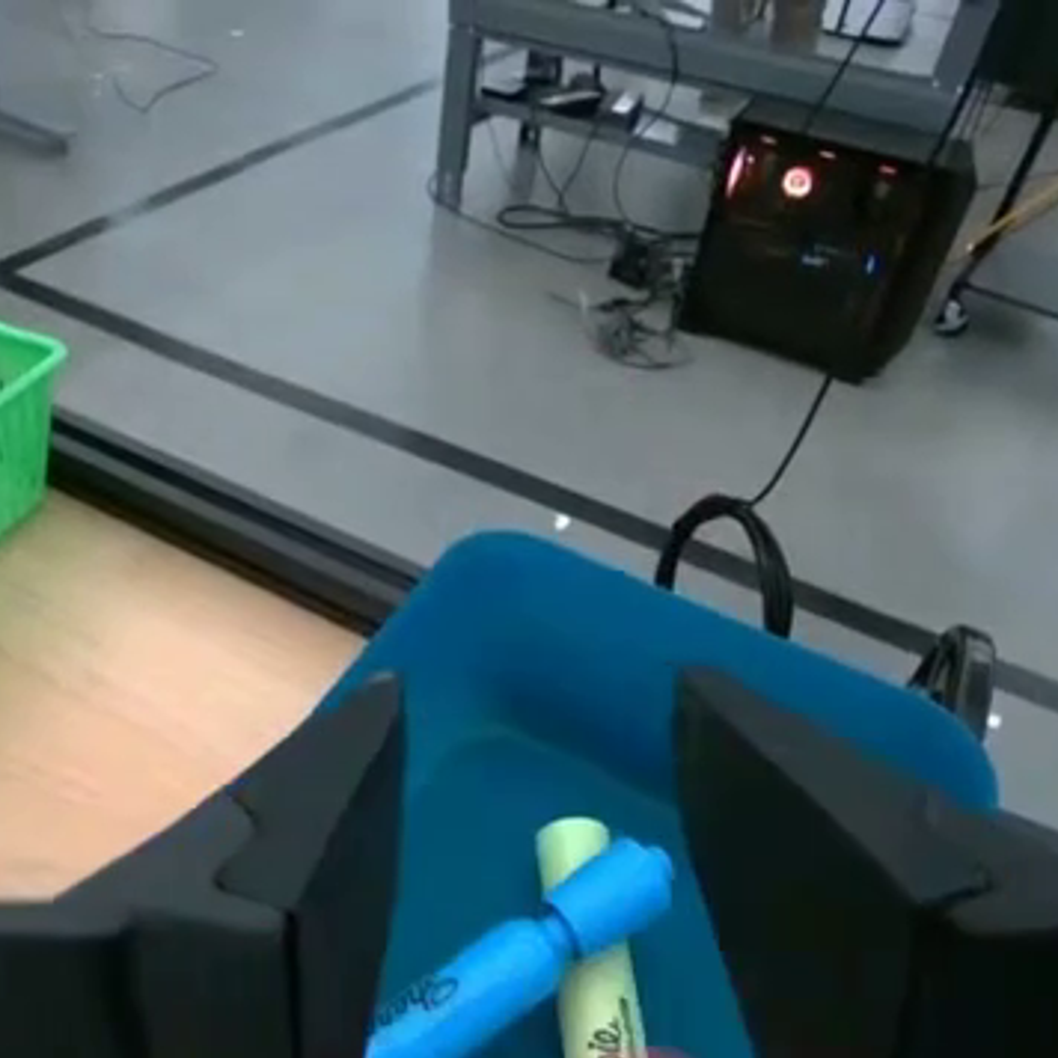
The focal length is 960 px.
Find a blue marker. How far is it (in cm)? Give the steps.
Pixel: (497, 982)
Edge pixels: (494, 930), (542, 998)
Apparent size = √((542 − 494)² + (998 − 930)²) = 83 px
Real size ≈ 1.6 cm
Depth = focal length × real size / apparent size = 960 × 1.6 / 83 = 18.5 cm
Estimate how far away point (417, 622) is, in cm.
21.9
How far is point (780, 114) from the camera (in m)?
2.004
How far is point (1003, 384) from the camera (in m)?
2.164
